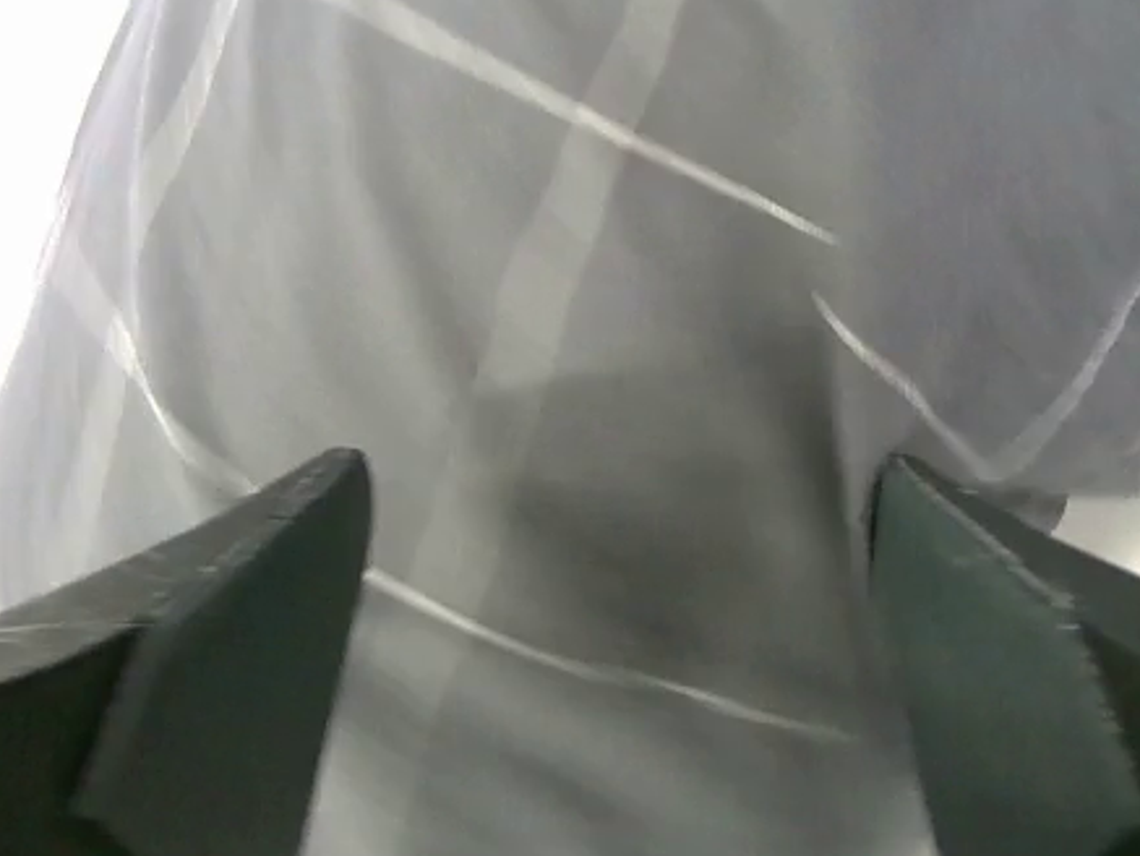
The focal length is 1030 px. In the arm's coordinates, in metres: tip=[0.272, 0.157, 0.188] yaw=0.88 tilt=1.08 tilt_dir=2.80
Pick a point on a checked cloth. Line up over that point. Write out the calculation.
Checked cloth: pixel (703, 97)
Going straight down, the gripper lands at: (657, 456)
Error right in the image ≈ 0.012 m
Error up in the image ≈ 0.055 m
Image right, in the arm's axes = (cos(yaw), sin(yaw)) = (cos(0.88), sin(0.88)) = (0.637, 0.771)
Image up, in the arm's axes = (-sin(yaw), cos(yaw)) = (-0.771, 0.637)
Move = error right × image right + error up × image up = 0.012 × (0.637, 0.771) + 0.055 × (-0.771, 0.637) = (-0.035, 0.044) m
New position = tip + move = (0.272, 0.157) + (-0.035, 0.044) = (0.237, 0.201) m
Length of the move = √((-0.035)² + 0.044²) = 0.056 m
Lined up before moving (within 0.02 m)? 0.056 ≥ 0.02, so no
